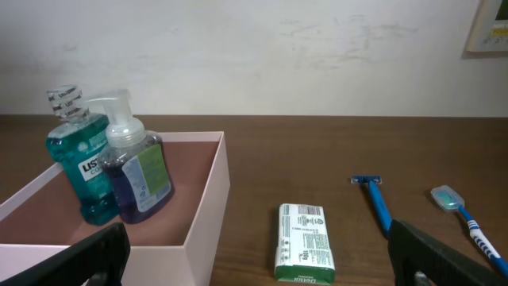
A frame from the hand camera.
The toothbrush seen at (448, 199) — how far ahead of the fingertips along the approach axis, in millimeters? 198 millimeters or so.
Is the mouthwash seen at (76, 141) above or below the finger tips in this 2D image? In the 2D image, the mouthwash seen at (76, 141) is above the finger tips.
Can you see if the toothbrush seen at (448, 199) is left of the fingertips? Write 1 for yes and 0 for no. 0
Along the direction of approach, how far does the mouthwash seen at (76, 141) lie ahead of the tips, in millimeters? About 183 millimeters.
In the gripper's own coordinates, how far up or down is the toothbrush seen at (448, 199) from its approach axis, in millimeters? Go 133 millimeters down.
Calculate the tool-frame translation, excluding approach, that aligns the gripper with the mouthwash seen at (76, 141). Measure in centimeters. The gripper should go 19.4 centimeters left and 4.5 centimeters down.
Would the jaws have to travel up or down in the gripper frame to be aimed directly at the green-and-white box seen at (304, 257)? You'd move down.
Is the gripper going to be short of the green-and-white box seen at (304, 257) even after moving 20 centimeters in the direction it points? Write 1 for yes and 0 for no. 0
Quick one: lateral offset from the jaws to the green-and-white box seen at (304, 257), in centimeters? 5.0 centimeters right, approximately.
